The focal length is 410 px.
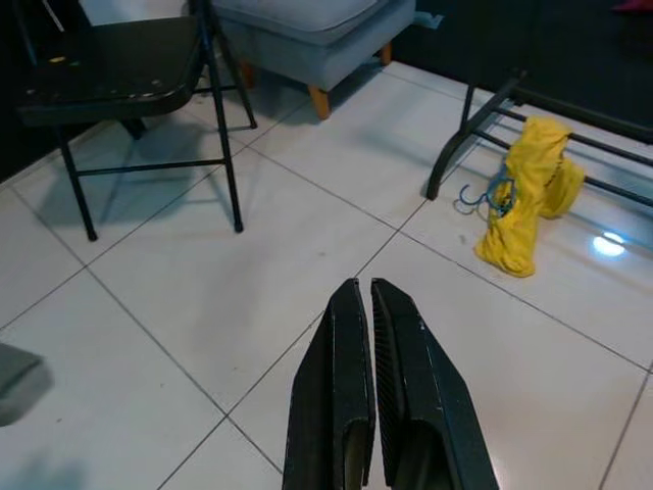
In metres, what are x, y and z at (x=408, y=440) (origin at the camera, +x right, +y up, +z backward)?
(0.013, -0.034, -0.071)

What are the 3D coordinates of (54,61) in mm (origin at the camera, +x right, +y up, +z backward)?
(-586, 383, -880)

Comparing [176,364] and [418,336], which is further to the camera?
[176,364]

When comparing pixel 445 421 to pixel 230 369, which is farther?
pixel 230 369

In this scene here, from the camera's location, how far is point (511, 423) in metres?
0.74

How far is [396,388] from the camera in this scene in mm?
75

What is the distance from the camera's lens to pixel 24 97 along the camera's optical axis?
2.643 ft

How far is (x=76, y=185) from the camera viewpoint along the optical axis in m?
1.00

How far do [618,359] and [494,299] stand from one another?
9.46 inches

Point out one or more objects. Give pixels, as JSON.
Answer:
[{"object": "blue hanger hook", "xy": [488, 194]}]

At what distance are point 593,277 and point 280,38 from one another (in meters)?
0.94

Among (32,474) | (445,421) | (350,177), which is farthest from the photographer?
(350,177)

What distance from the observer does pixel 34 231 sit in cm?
110.1

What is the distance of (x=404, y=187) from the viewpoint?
1.08 meters

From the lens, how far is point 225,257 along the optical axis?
3.257 feet

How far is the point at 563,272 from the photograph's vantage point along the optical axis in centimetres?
90.4

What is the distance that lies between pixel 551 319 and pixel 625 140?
0.62 meters

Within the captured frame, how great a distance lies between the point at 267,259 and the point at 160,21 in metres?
0.61
